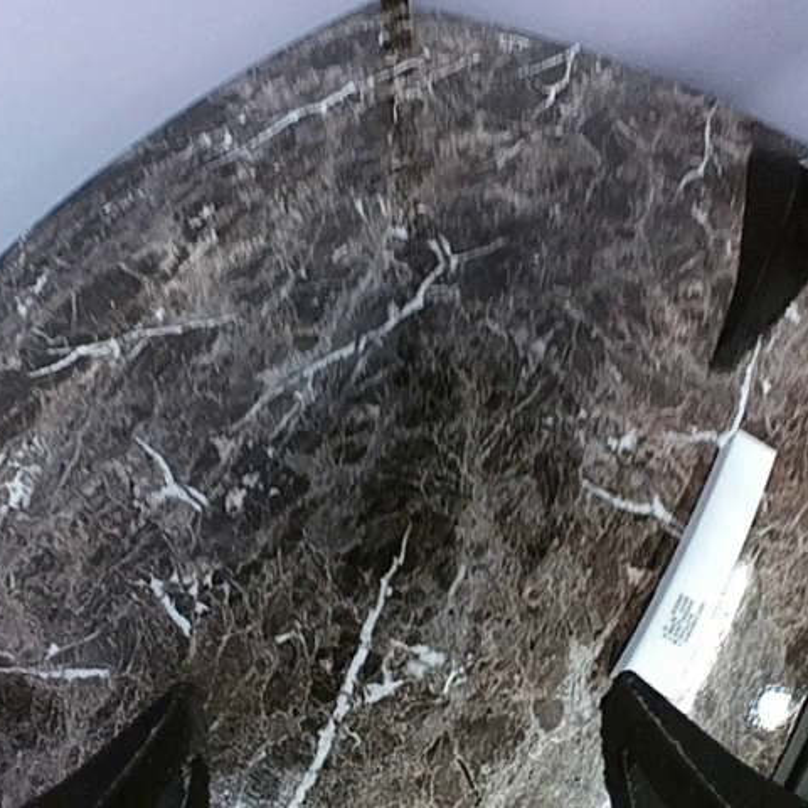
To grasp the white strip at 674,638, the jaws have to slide right.
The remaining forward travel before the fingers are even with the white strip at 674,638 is 107 mm.
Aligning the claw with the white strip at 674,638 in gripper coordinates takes 128 mm right and 106 mm down.
